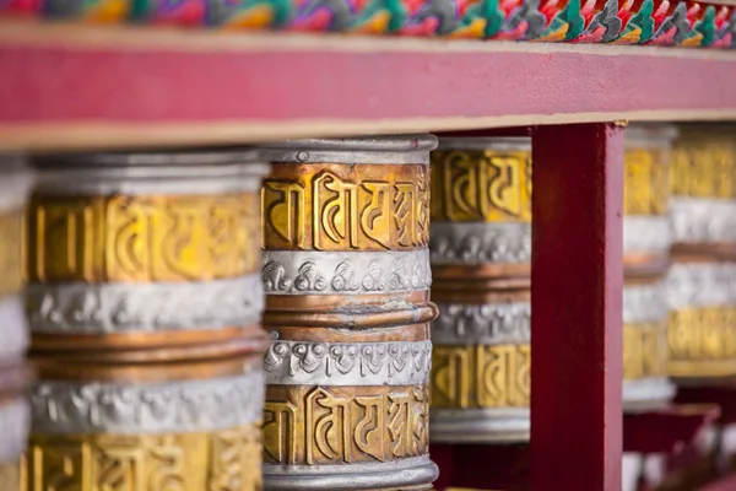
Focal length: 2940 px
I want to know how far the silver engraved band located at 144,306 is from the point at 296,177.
Roughly 0.47 m
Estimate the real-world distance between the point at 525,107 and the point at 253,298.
Roughly 0.47 m
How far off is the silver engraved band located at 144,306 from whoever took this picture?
Roughly 2.71 m
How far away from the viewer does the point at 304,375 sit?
Roughly 3.17 m
